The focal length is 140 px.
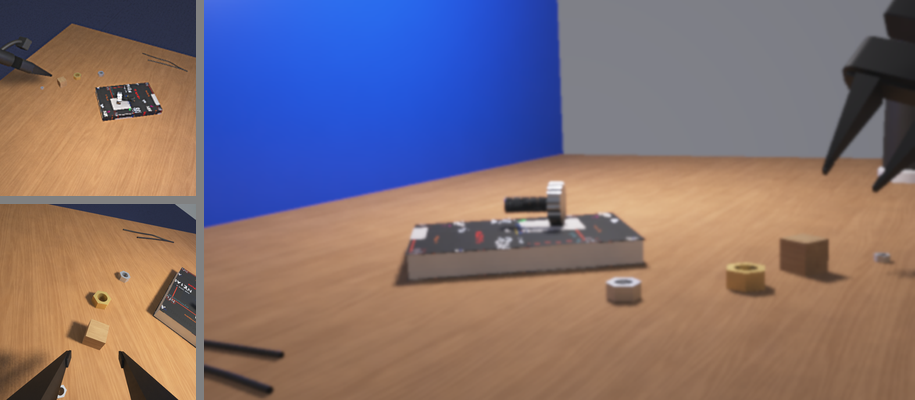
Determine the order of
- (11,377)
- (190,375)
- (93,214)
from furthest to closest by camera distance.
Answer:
1. (93,214)
2. (190,375)
3. (11,377)

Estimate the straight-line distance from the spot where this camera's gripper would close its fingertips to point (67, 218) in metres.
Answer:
0.474

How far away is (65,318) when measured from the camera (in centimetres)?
23.8

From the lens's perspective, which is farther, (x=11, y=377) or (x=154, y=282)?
(x=154, y=282)

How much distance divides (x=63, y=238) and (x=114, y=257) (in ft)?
0.505

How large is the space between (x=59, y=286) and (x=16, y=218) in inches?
10.38

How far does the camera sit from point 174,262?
493 mm

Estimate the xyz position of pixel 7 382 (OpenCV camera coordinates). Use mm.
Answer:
(-108, 97, 166)

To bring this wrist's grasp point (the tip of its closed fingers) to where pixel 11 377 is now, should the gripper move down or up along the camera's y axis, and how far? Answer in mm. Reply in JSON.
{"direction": "down", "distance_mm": 41}

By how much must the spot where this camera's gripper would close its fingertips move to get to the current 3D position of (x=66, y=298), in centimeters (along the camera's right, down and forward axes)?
(-5.8, -5.8, 12.8)

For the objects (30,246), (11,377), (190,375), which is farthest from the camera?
(30,246)

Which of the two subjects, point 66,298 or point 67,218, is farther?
point 67,218

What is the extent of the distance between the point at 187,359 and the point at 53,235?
0.426m

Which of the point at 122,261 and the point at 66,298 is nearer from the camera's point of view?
the point at 66,298

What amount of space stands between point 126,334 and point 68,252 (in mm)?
248

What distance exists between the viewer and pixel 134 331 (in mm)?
264

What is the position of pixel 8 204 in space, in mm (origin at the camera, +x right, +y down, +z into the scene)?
(-267, -289, 411)

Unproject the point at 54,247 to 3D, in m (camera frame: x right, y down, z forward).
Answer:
(-0.110, -0.136, 0.348)

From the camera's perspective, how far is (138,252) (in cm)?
46.2

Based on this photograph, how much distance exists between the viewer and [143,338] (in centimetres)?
26.0

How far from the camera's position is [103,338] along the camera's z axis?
0.203 m

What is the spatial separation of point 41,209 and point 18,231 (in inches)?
6.37

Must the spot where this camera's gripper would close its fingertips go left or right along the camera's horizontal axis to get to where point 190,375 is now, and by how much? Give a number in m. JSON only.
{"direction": "right", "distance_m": 0.163}

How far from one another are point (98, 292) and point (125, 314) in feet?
0.236

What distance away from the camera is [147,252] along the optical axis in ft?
1.577

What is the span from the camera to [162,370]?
0.762 feet

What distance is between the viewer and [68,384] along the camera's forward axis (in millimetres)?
183
